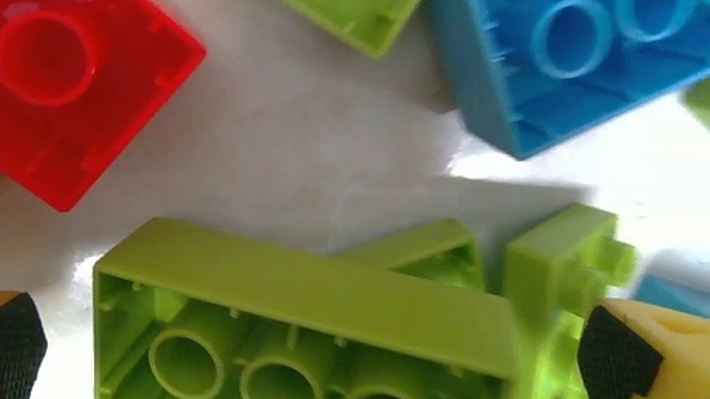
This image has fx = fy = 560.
1. If this photo were flipped top-to-bottom, would the long lime brick @ (300, 342) be to the left or right of the blue brick @ (623, 17)?
left
2. From the camera's view, which side of the blue brick @ (623, 17) should I push, right or left, to slide it away from the square red brick @ (40, 68)?
left
3. If I pad the canvas so the square red brick @ (40, 68) ends up centred, which side needs the extra padding, left or right?
left
4. Scanning the photo from top to bottom, do you reach the square red brick @ (40, 68) after the long lime brick @ (300, 342)?
no
